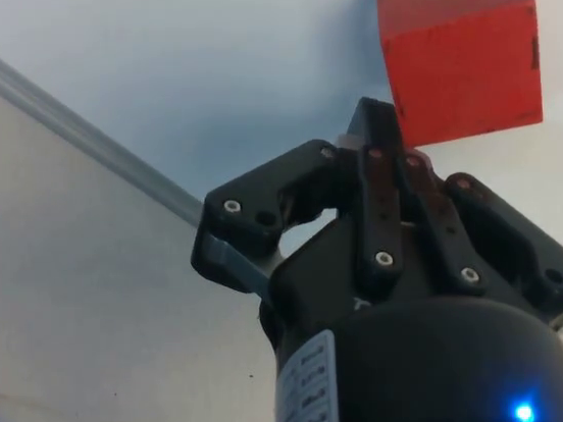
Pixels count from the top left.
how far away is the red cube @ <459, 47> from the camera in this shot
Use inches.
Approximately 7.6 in
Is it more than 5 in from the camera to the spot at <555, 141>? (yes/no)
Yes
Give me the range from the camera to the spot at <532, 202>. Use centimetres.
Approximately 32.4 cm
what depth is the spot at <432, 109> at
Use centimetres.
Approximately 21.1 cm
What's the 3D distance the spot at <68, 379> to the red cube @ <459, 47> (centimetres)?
Approximately 40.6 cm
